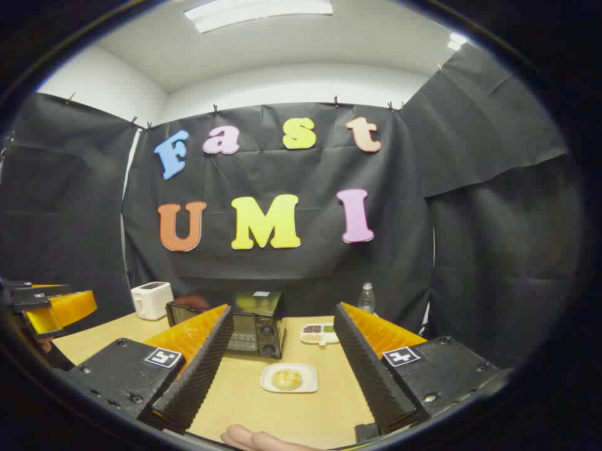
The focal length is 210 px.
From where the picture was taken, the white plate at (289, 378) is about 0.357 m away.
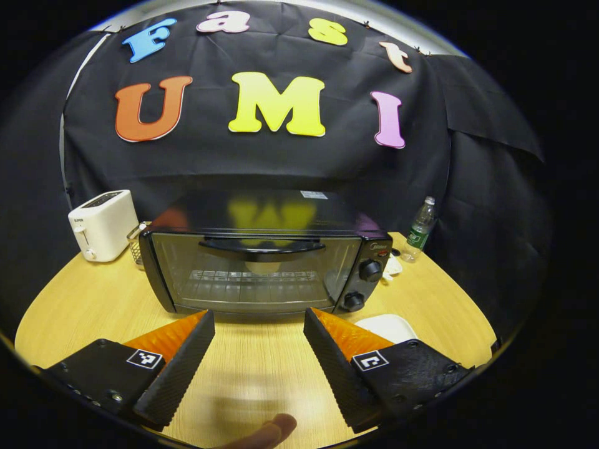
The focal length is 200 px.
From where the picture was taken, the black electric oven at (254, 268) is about 0.234 m away.
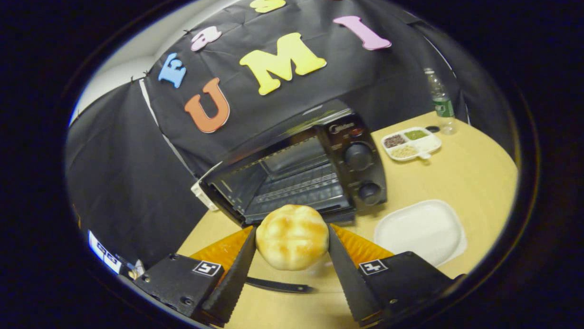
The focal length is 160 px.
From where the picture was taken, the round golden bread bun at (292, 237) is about 0.112 m away.
